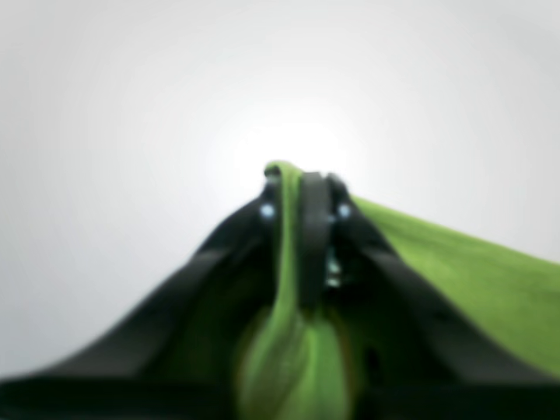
Between the spot at pixel x=59, y=332 and the spot at pixel x=534, y=84, the one more in the foreground is the spot at pixel x=59, y=332.
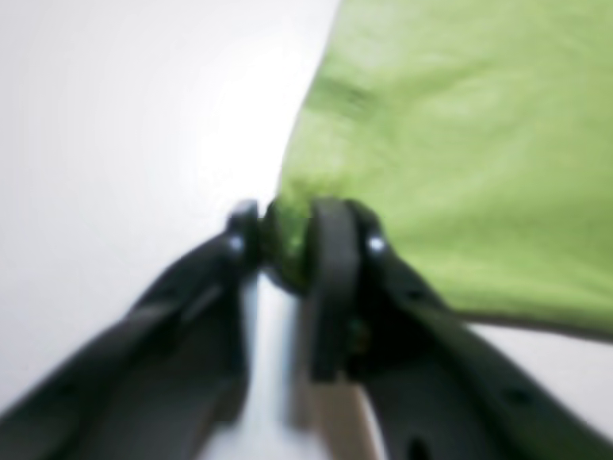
Between the spot at pixel x=6, y=326 and the spot at pixel x=330, y=93, the one more in the foreground is the spot at pixel x=6, y=326.
